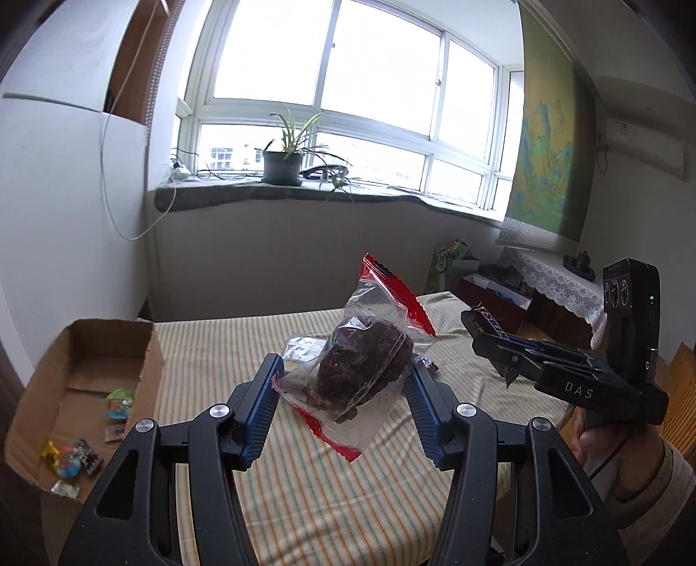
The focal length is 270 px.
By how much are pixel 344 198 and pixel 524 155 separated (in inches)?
40.07

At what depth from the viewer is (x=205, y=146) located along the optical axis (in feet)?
3.947

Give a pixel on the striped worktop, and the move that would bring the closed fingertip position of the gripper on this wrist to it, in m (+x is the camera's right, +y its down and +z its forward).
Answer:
[304, 487], offset (-0.036, 0.151, 0.070)

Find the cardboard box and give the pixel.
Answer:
(87,374)

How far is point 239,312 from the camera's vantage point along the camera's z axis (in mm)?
871

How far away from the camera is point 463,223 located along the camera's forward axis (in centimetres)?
108.5

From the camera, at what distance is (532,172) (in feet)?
3.547

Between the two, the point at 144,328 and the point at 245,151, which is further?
the point at 245,151

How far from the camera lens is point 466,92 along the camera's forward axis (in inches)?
60.90

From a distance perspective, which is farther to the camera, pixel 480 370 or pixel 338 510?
pixel 480 370

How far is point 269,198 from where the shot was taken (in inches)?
29.70

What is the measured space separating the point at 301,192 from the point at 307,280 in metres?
0.298

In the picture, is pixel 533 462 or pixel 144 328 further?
pixel 144 328

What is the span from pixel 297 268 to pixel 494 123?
2.164 meters

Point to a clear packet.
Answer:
[304,348]

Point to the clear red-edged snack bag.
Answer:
[365, 370]

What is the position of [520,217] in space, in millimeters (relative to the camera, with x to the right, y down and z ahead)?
(967, -390, 1186)

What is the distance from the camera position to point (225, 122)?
1.164 m

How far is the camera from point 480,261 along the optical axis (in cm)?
120.5

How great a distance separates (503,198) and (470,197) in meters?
0.331

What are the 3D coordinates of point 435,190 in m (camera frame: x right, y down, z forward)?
(0.707, -0.764, 1.871)
